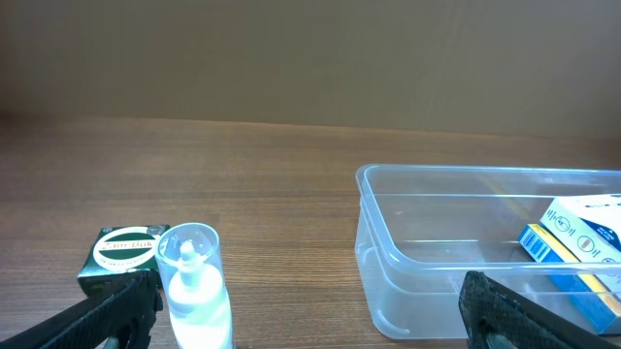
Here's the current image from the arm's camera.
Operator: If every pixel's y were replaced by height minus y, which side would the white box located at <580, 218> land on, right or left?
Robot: right
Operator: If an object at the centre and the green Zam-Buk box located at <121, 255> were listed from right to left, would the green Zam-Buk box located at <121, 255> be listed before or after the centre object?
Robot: after
